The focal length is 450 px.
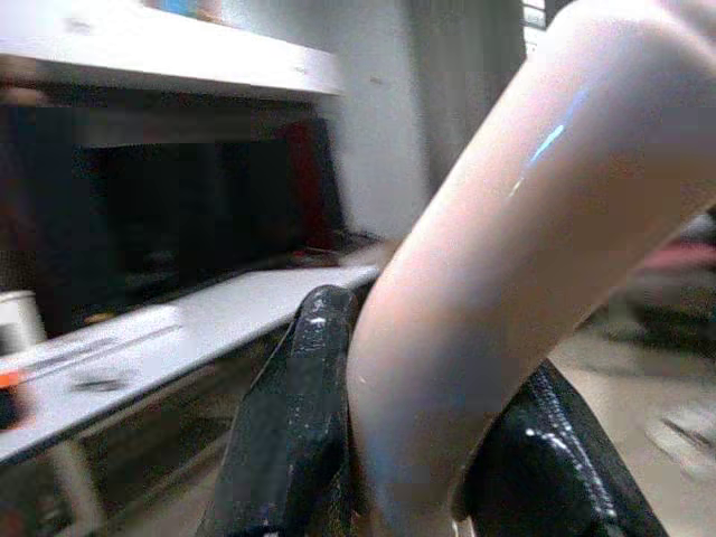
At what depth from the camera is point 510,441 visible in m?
0.056

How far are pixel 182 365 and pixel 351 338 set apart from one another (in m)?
0.930

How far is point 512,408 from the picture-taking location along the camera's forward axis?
0.058 metres

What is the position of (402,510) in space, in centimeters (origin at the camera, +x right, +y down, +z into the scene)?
(0.6, 3.6, 6.5)

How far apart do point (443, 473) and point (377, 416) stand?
0.012m

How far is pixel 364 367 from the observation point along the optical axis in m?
0.062

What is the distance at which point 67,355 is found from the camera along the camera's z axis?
987 millimetres

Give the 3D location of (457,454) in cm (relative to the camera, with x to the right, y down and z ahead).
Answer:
(1.3, 2.6, 6.1)

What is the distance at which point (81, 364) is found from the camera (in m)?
0.978

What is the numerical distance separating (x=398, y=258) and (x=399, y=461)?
0.028 metres

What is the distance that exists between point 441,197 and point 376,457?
0.037 meters

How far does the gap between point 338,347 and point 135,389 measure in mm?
912

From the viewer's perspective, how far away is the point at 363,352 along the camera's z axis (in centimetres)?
6.3

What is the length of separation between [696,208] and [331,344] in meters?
0.060

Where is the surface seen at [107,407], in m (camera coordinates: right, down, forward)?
(-0.453, 0.261, 0.812)

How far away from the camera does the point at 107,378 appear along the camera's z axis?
936mm

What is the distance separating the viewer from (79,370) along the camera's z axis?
3.181 ft

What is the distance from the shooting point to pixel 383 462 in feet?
0.206
